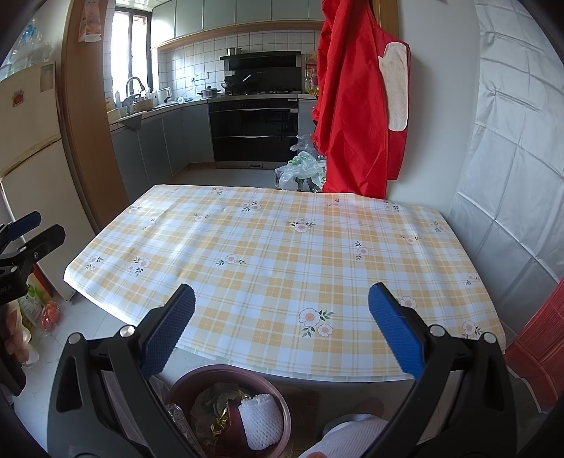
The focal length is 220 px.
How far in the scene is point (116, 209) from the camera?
1.177 meters

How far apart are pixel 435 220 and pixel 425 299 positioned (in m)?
0.372

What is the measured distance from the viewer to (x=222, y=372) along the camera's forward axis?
38.2 cm

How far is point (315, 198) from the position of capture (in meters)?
0.733

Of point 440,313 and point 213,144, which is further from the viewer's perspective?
point 213,144

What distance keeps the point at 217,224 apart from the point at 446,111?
0.830 metres

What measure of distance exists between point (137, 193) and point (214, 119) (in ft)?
3.529

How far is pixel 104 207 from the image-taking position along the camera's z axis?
105.6cm

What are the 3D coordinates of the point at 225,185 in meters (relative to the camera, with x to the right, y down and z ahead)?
(-0.526, -0.371, 1.918)

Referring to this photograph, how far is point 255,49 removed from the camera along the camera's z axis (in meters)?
1.898

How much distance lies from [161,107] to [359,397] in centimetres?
259.1

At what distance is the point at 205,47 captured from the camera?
1.891 meters

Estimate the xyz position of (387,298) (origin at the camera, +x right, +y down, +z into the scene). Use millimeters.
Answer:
(48, 34, 88)

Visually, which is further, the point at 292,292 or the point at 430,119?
the point at 430,119

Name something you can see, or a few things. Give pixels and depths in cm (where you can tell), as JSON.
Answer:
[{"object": "fridge", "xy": [28, 158]}, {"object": "red apron", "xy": [356, 106], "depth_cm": 55.3}, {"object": "white foam net", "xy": [261, 420]}, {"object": "brown round trash bin", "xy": [197, 378], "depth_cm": 36.2}, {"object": "table", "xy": [282, 247], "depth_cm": 53.3}, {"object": "oven", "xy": [254, 131], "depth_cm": 200.9}]

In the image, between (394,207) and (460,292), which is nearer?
(460,292)

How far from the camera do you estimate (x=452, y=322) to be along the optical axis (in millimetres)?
321

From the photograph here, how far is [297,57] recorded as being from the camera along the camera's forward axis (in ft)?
6.055
